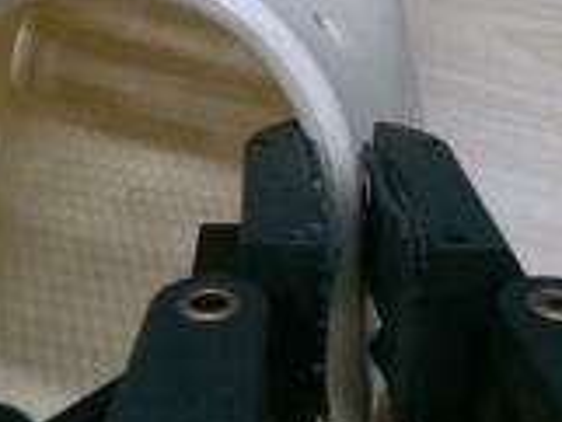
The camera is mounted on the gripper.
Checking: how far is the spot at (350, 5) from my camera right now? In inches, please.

6.2 inches, roughly.

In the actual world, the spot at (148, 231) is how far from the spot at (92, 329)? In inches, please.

I get 1.0 inches.

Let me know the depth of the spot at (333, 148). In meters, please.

It's about 0.102 meters away.

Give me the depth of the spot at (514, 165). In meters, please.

Somewhere near 0.208 meters.

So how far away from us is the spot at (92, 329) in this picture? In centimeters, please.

Somewhere near 17.7 centimeters.

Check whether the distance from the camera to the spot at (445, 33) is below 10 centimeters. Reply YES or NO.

NO.

